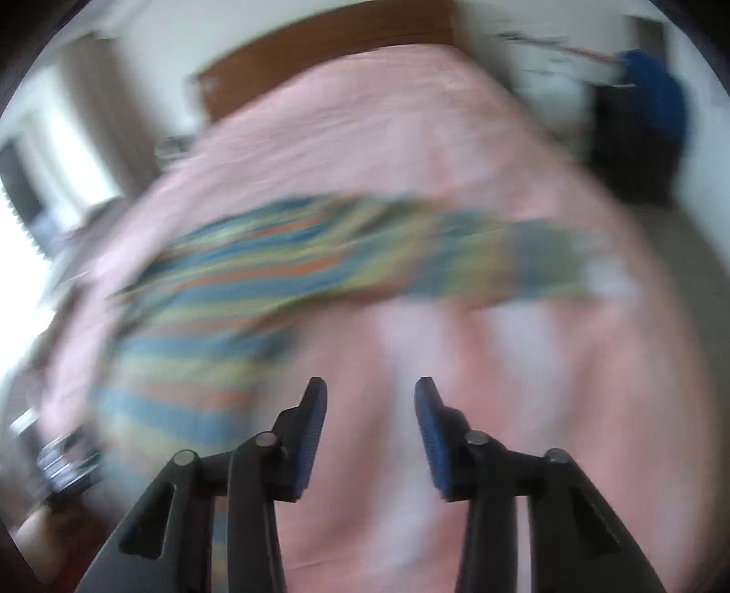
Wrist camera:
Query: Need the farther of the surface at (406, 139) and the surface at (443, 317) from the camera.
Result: the surface at (406, 139)
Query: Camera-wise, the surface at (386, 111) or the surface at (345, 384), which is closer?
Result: the surface at (345, 384)
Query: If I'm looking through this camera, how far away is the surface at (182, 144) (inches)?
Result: about 61.3 inches
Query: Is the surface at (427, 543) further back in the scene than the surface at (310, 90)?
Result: no
